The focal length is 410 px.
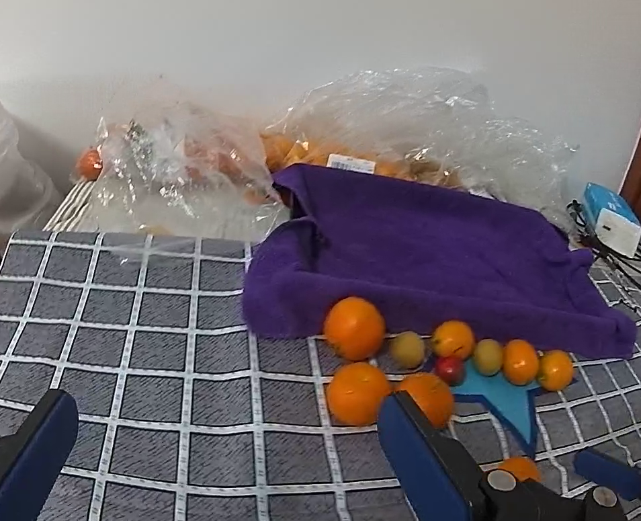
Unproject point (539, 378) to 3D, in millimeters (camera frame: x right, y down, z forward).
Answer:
(182, 89, 293)

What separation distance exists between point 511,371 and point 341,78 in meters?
0.424

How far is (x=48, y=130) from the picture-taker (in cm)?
49.2

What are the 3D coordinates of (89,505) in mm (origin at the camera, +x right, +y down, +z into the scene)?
(-109, 123, 154)

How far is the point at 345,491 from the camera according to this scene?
202mm

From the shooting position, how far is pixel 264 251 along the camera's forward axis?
11.76 inches

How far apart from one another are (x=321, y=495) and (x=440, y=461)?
147 mm

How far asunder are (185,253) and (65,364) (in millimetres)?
140

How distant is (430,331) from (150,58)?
0.472m

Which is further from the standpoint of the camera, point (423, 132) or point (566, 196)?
point (566, 196)

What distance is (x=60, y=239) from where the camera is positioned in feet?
0.985

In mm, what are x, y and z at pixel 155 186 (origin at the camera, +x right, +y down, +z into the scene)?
(-154, -72, 365)

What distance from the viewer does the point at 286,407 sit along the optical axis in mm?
241

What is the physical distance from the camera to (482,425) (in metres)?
0.256

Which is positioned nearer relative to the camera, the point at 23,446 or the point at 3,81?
the point at 23,446

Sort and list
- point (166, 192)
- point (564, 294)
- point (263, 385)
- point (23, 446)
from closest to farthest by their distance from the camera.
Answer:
point (23, 446) < point (263, 385) < point (166, 192) < point (564, 294)

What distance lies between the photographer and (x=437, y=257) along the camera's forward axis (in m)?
0.410

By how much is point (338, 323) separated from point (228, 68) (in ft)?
1.293

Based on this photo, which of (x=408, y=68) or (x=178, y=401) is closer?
(x=178, y=401)

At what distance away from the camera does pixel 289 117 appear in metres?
0.492

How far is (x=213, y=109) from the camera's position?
0.525 meters

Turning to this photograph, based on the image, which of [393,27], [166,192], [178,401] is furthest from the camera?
[393,27]

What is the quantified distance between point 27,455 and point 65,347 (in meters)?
0.205
